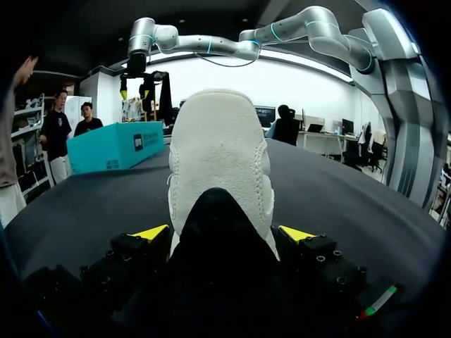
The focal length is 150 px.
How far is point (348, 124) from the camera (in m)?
2.999
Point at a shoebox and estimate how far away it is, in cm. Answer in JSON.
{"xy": [118, 146], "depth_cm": 32.5}
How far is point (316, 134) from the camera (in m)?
2.724
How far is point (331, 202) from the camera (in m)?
0.174
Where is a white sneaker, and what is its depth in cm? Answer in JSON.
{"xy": [218, 144], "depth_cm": 7.1}
